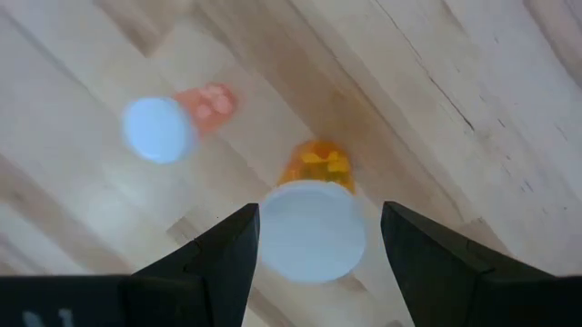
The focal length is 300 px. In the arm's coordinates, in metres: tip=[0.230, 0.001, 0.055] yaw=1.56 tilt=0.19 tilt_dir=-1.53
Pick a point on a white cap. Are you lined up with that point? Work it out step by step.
White cap: pixel (160, 132)
Where the gripper would land: (320, 211)
Offset right in the picture ≈ -0.061 m
Offset up in the picture ≈ 0.027 m
Picture right, in the arm's axes = (cos(yaw), sin(yaw)) = (cos(1.56), sin(1.56)) = (0.011, 1.000)
Picture up, in the arm's axes = (-sin(yaw), cos(yaw)) = (-1.000, 0.011)
Move = offset right × picture right + offset up × picture up = -0.061 × (0.011, 1.000) + 0.027 × (-1.000, 0.011) = (-0.028, -0.061) m
New position = tip + move = (0.230, 0.001) + (-0.028, -0.061) = (0.202, -0.060) m
Length of the move = √((-0.028)² + (-0.061)²) = 0.067 m
Lined up (within 0.02 m)? 0.067 ≥ 0.02, so no
